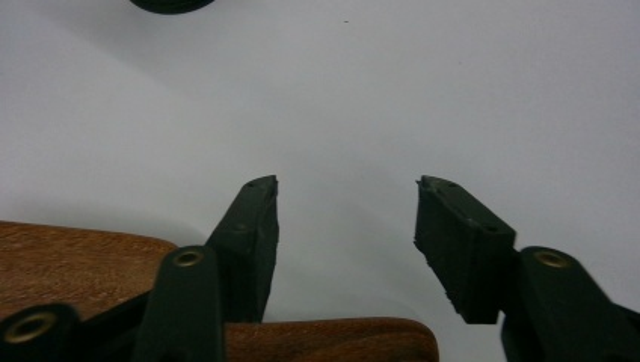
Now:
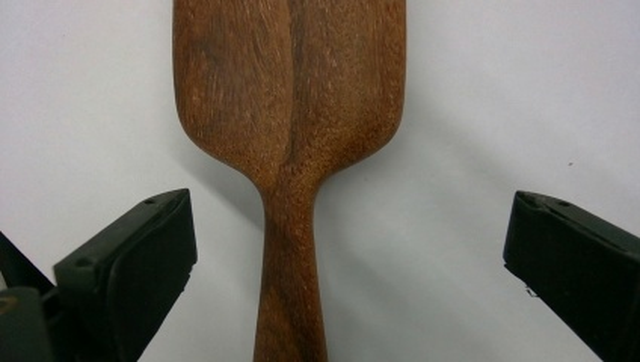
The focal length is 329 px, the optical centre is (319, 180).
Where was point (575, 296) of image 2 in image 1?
on the gripper
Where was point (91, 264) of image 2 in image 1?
on the gripper
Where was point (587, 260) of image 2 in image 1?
on the gripper
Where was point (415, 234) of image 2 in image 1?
out of view
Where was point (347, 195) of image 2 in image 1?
out of view
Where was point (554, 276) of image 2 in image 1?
on the gripper
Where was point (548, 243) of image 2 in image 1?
on the gripper
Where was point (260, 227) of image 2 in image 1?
out of view
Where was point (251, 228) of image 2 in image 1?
out of view
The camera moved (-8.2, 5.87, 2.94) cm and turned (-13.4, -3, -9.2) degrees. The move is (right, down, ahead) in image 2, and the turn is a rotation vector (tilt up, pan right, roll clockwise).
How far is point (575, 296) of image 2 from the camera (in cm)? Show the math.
Match in image 1: it moves with the camera, so can't triangulate
Depth: about 7.0 cm
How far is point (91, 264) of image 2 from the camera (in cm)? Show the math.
Match in image 1: it moves with the camera, so can't triangulate
Depth: about 5.4 cm
